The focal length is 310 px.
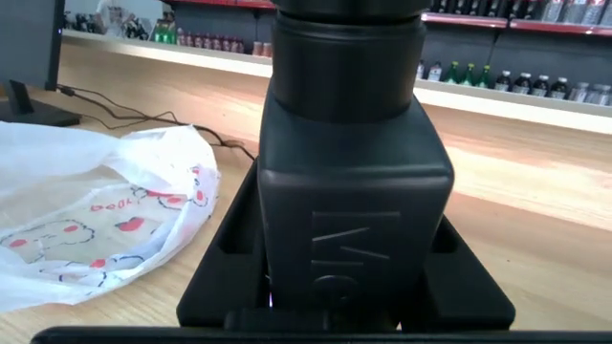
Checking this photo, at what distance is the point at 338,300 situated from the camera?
77mm

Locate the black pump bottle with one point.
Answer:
(354, 191)

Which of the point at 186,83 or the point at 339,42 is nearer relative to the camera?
the point at 339,42

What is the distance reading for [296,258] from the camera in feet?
0.219

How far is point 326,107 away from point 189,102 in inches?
28.65

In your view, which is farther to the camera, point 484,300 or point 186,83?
point 186,83

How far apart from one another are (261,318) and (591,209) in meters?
0.606

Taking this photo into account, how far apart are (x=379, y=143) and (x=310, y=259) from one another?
0.093 feet

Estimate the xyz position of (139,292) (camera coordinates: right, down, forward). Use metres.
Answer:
(-0.157, 0.113, 0.292)

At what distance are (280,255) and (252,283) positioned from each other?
1.1 cm

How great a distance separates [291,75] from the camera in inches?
2.51

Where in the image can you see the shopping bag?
[96, 225]

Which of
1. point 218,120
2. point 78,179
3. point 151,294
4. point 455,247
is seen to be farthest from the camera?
point 218,120

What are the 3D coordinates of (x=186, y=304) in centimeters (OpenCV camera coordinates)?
(-2.5, 2.8, 6.6)

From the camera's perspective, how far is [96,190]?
1.466 ft

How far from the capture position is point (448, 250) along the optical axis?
8.5 cm

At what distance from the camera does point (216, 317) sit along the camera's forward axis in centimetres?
6.4

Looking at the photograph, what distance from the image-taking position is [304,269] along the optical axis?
0.069 meters

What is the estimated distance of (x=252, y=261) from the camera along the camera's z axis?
0.076m
